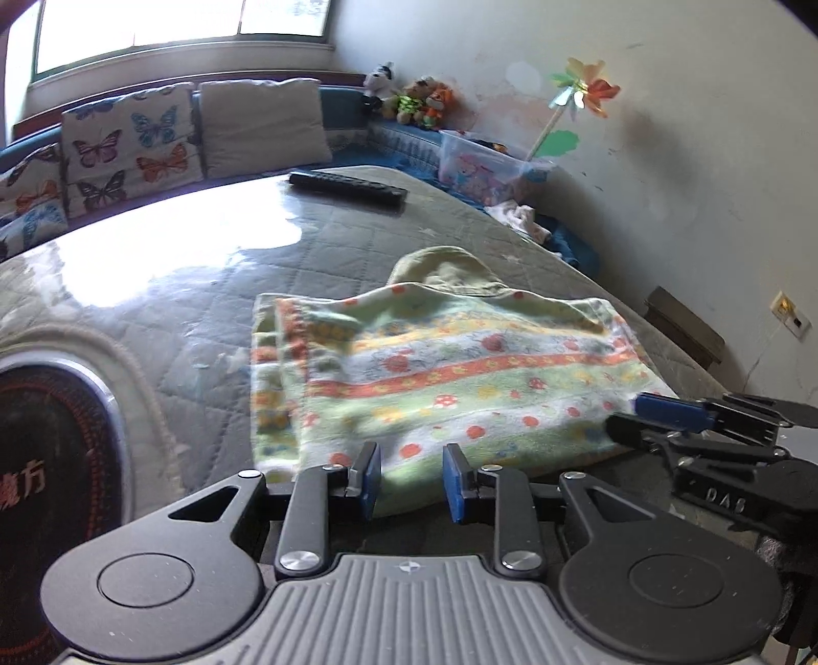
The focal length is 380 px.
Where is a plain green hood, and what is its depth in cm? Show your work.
Position in the image: (445, 269)
Endpoints: (396, 262), (497, 276)
Span in the image = √((497 − 396)² + (276 − 262)²) = 102 px
Real span ≈ 9.2 cm
Depth = focal length × real span / span in the image = 380 × 9.2 / 102 = 34.3 cm
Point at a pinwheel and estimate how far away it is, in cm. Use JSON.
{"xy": [583, 97], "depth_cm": 104.6}
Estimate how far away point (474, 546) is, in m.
0.17
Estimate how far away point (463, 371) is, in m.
0.23
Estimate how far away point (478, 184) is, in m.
1.41
